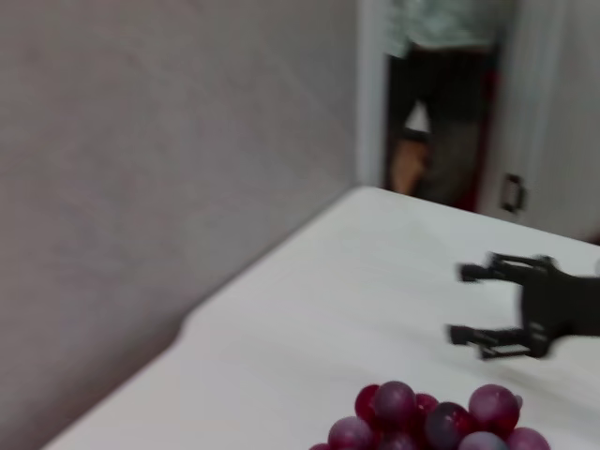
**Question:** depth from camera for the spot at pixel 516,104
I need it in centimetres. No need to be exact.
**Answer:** 114 cm

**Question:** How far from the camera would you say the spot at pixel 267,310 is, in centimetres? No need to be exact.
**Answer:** 67 cm

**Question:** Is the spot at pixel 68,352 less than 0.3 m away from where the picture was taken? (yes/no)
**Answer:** no

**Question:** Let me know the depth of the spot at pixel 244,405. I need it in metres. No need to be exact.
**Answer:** 0.56 m

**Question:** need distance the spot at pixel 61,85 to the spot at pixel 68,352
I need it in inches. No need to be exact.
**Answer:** 10 in

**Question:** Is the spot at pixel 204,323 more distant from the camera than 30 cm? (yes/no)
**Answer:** yes

